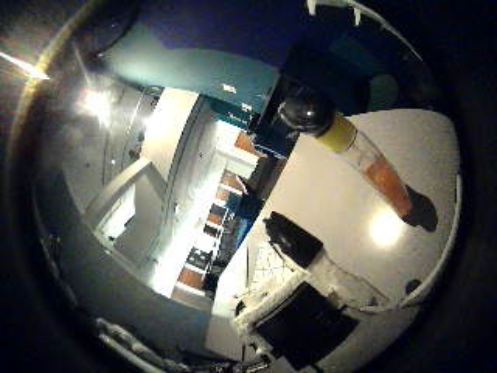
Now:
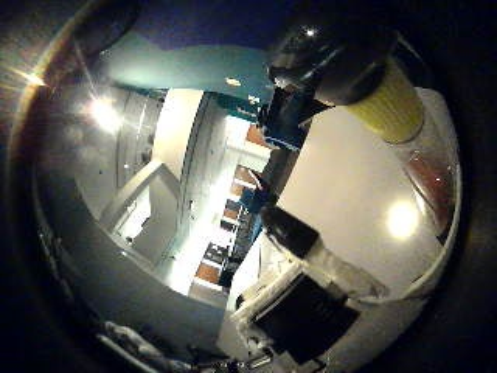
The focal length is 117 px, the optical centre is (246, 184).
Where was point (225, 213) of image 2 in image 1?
[210, 218]
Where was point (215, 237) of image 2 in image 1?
[198, 241]
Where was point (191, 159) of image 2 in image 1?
[180, 160]
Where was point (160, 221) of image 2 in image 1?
[144, 221]
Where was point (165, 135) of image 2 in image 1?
[155, 134]
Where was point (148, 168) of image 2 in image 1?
[135, 166]
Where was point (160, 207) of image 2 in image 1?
[145, 207]
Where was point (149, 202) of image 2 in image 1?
[134, 201]
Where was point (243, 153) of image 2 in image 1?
[230, 158]
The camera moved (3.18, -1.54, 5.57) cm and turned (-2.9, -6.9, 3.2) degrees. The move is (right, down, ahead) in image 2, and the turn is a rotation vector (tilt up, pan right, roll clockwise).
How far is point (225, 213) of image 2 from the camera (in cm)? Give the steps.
In image 1: (210, 218)
Lens distortion: small
Without the rotation = (210, 218) rotated by (2.9, 6.9, -3.2) degrees = (227, 212)
Disparity in x = 227 - 225 = 2 px, too small to triangulate
Estimated depth: about 804.4 cm
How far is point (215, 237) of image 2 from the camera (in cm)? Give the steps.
In image 1: (198, 241)
Lens distortion: too large to triangulate
Estimated depth: about 754.2 cm
